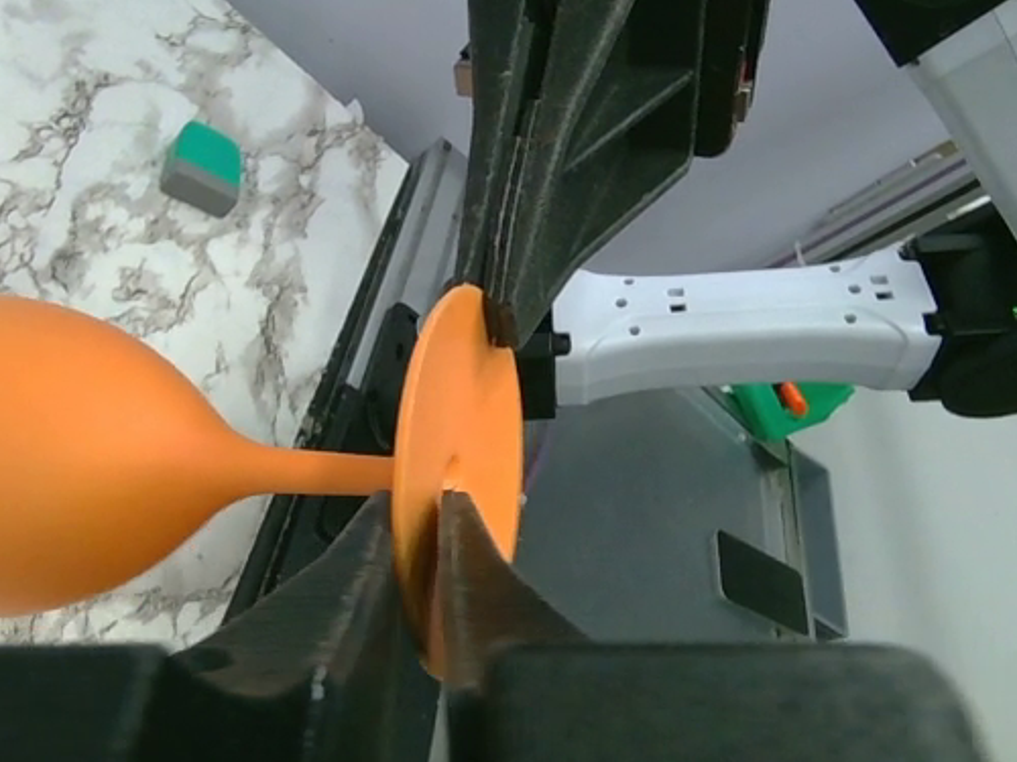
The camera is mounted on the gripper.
**Determine the physical width of the small green-topped block at x=204, y=163. Report lengths in inches. No need to be exact.**
2 inches.

**i need the depth for the small green-topped block at x=204, y=163
Report lengths in inches. No need to be exact.**
19 inches.

